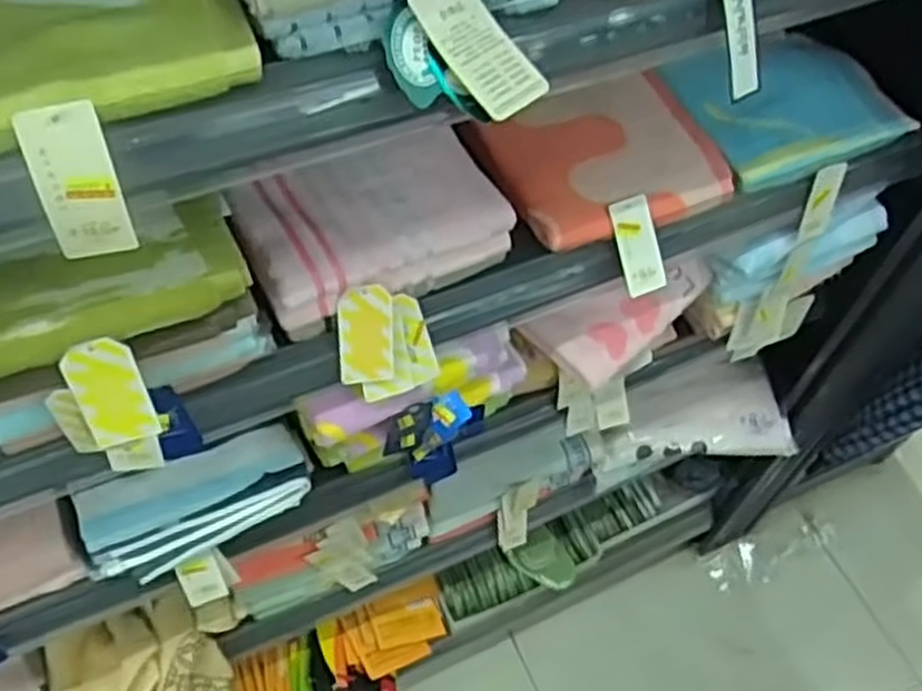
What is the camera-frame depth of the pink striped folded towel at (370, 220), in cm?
64.7
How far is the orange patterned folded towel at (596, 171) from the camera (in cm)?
73.9
